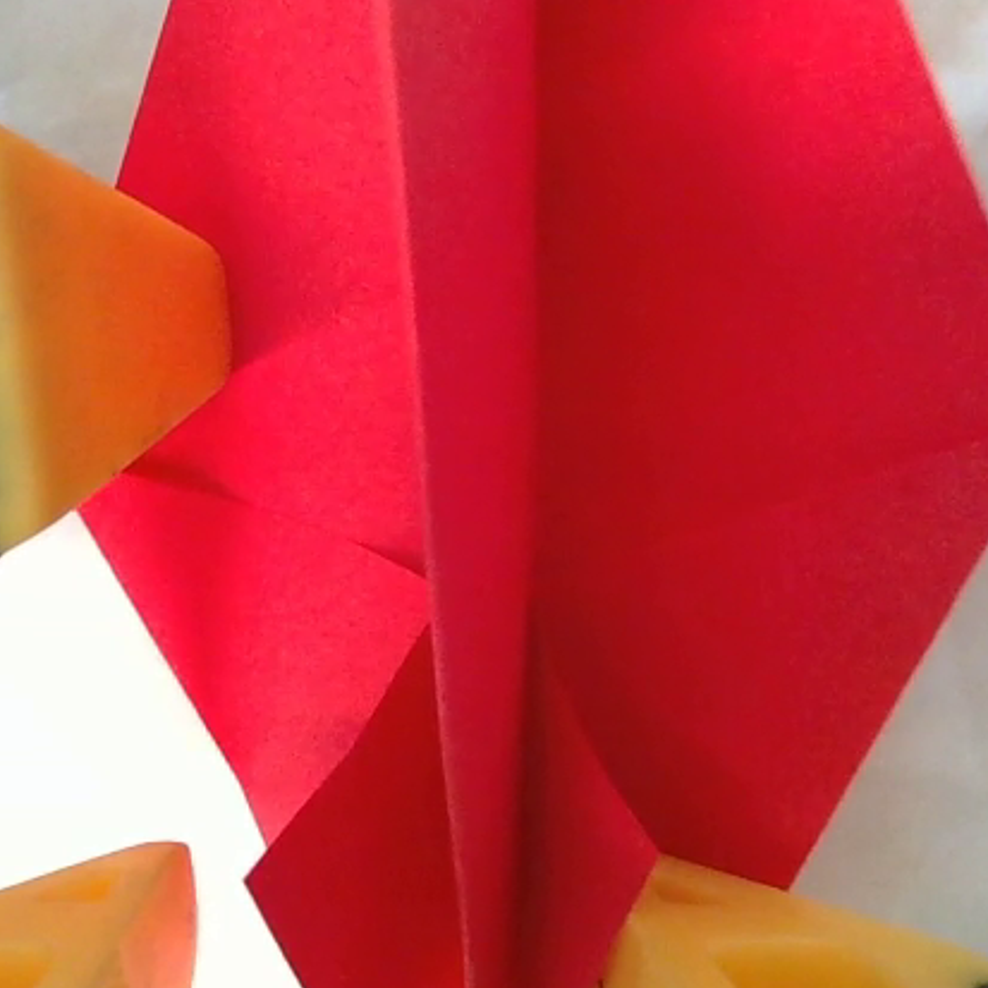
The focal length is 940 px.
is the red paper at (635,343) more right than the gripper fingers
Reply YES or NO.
YES.
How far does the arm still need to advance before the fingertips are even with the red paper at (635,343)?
Looks like 2.3 centimeters.
